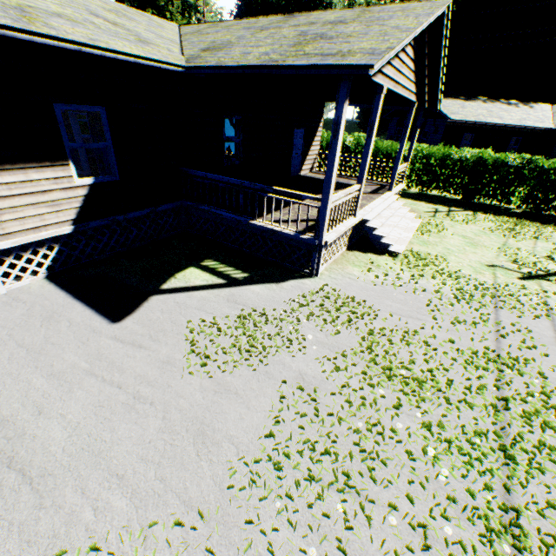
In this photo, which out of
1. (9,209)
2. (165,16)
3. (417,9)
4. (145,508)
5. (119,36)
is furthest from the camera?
(165,16)

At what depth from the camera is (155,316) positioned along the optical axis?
558cm

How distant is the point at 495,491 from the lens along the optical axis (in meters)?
3.29

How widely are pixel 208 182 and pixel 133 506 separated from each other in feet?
24.2

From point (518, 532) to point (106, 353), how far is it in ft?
19.3

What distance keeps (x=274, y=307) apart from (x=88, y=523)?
4.21m

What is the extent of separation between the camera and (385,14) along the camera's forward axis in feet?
23.9

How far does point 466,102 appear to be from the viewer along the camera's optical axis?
2678 centimetres

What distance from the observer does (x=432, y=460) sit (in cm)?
351

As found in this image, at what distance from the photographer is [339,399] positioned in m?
4.23

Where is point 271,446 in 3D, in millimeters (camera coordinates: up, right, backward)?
(-2149, -83, -3555)

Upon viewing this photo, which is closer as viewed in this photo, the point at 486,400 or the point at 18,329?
the point at 486,400

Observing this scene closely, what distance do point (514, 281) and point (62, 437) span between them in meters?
10.7

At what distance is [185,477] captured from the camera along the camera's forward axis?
10.5ft

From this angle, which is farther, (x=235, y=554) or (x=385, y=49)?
(x=385, y=49)

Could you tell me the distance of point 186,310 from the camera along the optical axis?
5820 millimetres

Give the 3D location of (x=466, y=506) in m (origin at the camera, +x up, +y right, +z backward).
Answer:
(-2.52, 2.08, -3.06)

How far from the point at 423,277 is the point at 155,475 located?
7.60 m

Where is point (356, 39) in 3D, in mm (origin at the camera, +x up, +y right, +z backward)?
(4936, 1627, -5754)

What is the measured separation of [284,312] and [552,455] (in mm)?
4505

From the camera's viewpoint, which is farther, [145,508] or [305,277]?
[305,277]

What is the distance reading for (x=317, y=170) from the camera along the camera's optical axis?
16.5 metres

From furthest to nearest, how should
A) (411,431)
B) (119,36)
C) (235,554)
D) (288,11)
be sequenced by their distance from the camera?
(288,11) → (119,36) → (411,431) → (235,554)
